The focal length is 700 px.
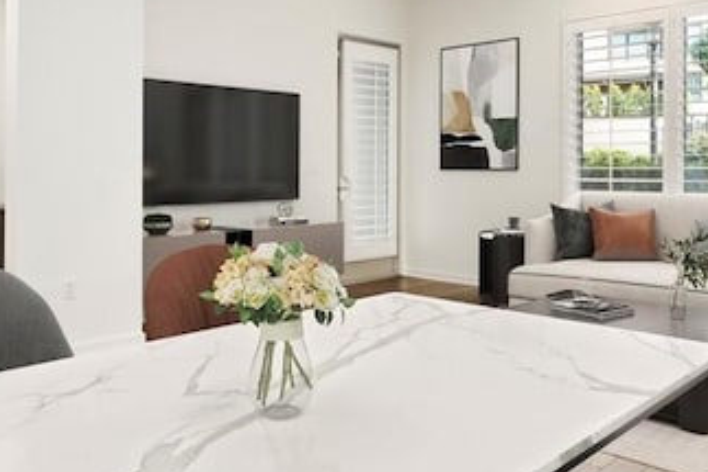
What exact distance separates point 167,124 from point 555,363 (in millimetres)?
4061

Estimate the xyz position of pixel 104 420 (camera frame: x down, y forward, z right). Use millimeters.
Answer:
(267, 1083, -366)

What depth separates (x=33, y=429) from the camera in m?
1.05

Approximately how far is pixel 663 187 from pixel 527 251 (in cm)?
113

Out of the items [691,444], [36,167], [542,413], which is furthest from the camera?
[36,167]

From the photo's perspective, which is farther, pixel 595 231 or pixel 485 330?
pixel 595 231

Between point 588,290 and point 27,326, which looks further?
point 588,290

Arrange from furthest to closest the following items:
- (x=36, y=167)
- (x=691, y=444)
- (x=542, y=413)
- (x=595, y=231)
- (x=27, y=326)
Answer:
(x=595, y=231) > (x=36, y=167) > (x=691, y=444) > (x=27, y=326) > (x=542, y=413)

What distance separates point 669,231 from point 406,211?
2.62 metres

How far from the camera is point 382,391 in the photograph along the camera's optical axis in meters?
1.20

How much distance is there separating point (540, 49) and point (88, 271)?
12.8 feet

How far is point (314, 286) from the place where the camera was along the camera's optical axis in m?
1.10

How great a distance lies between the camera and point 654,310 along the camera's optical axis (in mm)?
3647

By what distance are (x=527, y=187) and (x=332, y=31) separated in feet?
7.12

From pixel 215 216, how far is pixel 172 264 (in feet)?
11.5

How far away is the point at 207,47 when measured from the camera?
521 cm

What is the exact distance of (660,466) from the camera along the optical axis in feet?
8.57

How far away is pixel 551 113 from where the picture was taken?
5707 mm

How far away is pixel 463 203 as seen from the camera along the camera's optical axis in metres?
6.38

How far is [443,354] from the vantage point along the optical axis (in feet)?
4.69

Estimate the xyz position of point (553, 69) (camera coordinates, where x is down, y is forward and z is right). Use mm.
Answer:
(-1384, 5660, 1657)

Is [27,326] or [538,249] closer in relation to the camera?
[27,326]

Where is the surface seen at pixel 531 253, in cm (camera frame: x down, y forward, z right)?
(12, 508, 129)
